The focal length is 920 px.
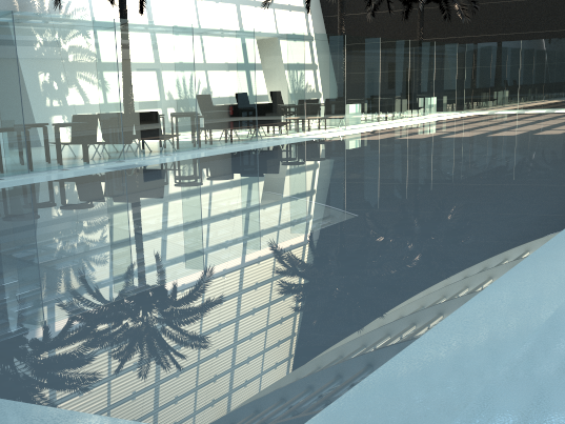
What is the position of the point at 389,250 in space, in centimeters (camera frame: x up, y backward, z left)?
(-32, -754, -86)

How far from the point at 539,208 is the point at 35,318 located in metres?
5.95

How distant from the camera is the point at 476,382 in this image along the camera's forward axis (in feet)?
13.1

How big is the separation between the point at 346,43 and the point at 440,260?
870 inches

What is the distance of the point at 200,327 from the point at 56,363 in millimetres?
952

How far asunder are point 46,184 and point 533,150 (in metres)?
8.90

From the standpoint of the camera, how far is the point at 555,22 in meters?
39.3

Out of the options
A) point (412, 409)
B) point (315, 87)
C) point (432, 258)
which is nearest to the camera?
point (412, 409)

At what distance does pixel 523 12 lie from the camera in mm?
39768

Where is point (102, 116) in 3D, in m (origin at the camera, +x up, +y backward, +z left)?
(1.80, -18.04, 3.46)

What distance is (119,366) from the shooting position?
446cm

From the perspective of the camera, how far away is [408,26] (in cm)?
4193

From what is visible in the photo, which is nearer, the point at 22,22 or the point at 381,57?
the point at 22,22

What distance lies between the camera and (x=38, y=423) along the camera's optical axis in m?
3.63

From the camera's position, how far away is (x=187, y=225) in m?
9.38

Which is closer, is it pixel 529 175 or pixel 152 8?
pixel 529 175

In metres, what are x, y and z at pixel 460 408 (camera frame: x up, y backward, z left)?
(-0.79, -3.66, -0.72)

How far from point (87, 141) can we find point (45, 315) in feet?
40.6

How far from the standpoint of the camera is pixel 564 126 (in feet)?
84.9

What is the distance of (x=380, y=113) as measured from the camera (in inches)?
1233

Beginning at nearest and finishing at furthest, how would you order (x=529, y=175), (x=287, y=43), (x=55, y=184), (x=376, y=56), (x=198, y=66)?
1. (x=529, y=175)
2. (x=55, y=184)
3. (x=198, y=66)
4. (x=287, y=43)
5. (x=376, y=56)

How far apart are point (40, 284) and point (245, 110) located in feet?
55.2
